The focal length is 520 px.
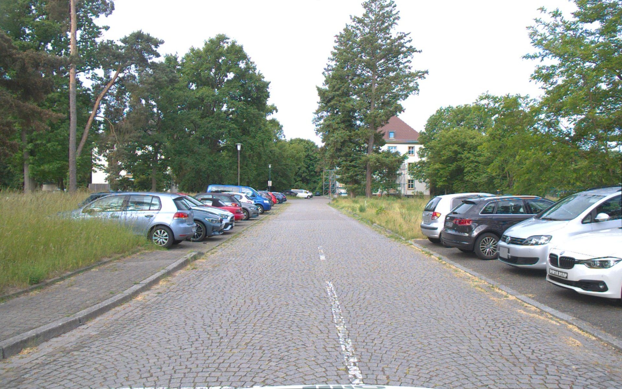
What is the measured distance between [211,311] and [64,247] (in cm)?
410

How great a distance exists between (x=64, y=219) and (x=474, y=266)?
8.48 meters

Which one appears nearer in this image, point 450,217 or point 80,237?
point 80,237

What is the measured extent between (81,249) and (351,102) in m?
69.6

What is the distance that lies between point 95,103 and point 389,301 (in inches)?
2377

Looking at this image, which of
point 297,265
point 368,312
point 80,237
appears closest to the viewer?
point 368,312

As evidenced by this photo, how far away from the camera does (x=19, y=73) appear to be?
565 inches

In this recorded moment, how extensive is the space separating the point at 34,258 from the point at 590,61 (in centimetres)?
1580

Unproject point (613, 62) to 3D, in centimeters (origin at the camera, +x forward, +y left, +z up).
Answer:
(1539, -875, 360)

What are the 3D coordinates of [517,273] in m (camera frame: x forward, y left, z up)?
(10.47, -4.03, -1.56)

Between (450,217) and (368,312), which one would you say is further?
(450,217)

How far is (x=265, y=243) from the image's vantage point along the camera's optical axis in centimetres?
1605

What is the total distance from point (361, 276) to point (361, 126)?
6774 centimetres

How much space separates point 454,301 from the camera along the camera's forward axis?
303 inches

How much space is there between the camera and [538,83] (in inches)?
712

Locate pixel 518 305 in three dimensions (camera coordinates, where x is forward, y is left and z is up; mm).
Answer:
(7853, -3036, -1633)

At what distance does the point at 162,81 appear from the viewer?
2388 inches

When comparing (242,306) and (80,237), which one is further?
(80,237)

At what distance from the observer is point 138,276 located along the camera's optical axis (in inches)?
368

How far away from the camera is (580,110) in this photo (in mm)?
14995

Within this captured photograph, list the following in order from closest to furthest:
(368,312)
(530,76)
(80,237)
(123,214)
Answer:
(368,312) → (80,237) → (123,214) → (530,76)

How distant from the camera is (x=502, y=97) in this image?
62.9 ft

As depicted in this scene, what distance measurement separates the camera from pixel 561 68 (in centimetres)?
1814
